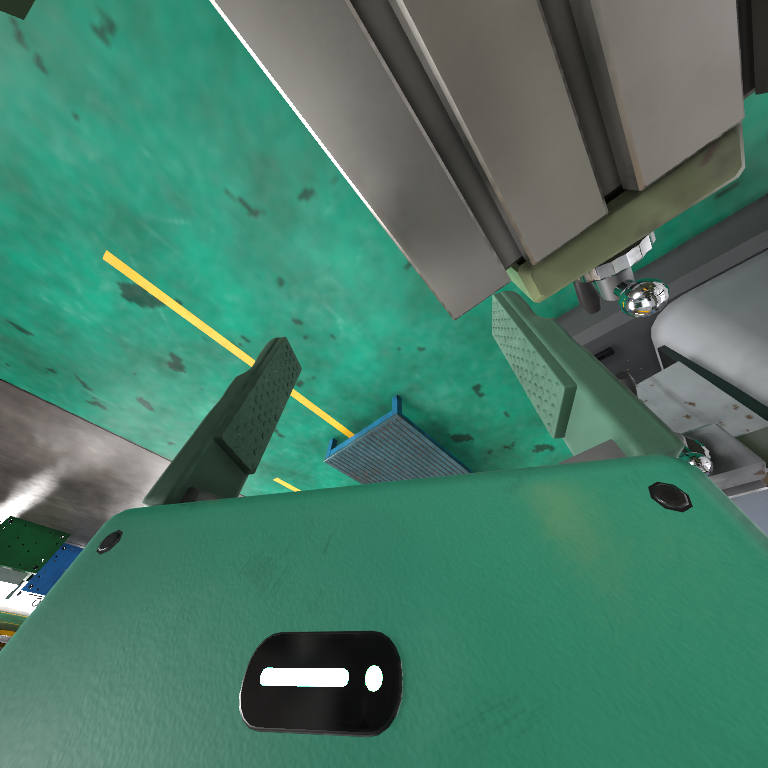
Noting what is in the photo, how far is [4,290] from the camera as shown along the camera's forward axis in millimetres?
1236

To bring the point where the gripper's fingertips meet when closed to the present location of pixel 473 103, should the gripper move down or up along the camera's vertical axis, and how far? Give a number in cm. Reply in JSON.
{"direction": "up", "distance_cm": 13.2}

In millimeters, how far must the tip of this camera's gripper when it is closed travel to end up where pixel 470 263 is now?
110

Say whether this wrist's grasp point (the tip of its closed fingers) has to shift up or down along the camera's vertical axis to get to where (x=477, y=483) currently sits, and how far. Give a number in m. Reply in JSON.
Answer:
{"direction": "down", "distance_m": 0.042}

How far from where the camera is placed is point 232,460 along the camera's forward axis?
0.10m

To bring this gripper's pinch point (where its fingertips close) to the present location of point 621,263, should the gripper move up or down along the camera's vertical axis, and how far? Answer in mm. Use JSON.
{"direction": "up", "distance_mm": 71}

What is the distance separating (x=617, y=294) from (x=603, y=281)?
0.02 meters

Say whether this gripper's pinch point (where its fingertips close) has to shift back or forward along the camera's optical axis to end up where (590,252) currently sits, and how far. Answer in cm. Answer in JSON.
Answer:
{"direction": "forward", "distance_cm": 6.4}

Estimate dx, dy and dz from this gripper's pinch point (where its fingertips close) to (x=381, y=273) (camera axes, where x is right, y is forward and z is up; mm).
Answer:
(-12, 998, 432)

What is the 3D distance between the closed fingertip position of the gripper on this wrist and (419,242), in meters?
0.10

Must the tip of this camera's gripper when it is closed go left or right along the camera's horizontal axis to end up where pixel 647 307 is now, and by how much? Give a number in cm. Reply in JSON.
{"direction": "right", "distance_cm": 21.1}

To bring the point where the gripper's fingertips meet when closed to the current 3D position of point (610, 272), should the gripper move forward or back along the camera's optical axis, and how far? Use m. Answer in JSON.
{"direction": "forward", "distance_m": 0.083}

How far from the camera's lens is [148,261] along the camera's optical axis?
3.740 feet

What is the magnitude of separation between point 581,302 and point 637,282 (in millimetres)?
131

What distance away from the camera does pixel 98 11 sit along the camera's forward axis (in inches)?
29.24

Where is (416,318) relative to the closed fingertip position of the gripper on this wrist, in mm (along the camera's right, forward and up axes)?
(147, 1116, 274)

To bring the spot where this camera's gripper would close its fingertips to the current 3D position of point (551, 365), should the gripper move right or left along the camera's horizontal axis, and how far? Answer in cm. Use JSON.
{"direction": "right", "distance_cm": 4.8}

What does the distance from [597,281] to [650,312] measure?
0.05 meters

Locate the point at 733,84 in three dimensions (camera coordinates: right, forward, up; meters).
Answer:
(0.186, 0.147, 0.160)

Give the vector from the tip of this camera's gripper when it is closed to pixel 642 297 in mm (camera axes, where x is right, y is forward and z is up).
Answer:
(205, 77, 44)
